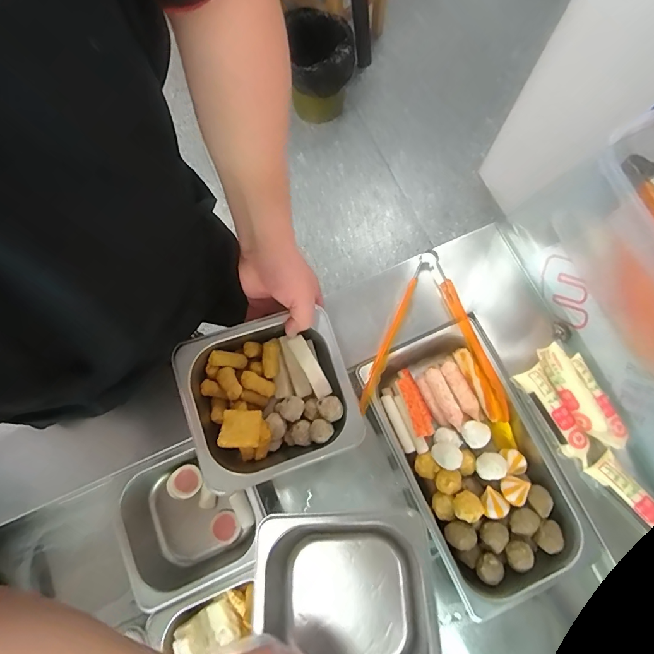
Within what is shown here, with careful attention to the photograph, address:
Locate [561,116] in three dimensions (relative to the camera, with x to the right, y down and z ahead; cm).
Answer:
(70.7, -63.5, 119.8)

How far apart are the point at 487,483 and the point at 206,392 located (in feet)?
1.249

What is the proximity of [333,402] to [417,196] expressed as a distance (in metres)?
1.223

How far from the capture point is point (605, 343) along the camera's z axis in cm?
50.5

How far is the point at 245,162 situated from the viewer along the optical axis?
0.357 metres

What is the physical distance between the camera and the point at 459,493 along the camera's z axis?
1.669ft

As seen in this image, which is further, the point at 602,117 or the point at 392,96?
the point at 392,96

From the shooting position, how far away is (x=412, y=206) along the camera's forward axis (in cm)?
145.4

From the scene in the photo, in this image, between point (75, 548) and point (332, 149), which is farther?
point (332, 149)

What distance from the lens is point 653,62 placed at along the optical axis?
92.3 centimetres

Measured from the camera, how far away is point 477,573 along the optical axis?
0.489 metres

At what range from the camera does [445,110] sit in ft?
5.228

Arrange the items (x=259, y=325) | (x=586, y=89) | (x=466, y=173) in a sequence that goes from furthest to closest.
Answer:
(x=466, y=173) → (x=586, y=89) → (x=259, y=325)

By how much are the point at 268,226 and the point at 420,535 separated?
1.122 feet

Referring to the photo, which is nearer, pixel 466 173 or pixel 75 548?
pixel 75 548

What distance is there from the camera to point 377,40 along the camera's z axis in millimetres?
1654

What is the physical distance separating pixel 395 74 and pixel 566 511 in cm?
173.1

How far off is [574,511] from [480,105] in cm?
154.4

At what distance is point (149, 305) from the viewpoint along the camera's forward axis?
34.0 cm

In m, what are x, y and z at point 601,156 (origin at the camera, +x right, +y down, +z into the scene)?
(0.279, -0.173, 0.404)

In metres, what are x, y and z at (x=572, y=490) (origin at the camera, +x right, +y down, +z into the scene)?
(0.300, 0.200, 0.485)

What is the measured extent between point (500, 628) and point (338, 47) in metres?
1.558

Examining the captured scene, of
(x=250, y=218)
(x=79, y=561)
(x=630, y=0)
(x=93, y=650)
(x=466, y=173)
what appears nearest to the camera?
(x=93, y=650)
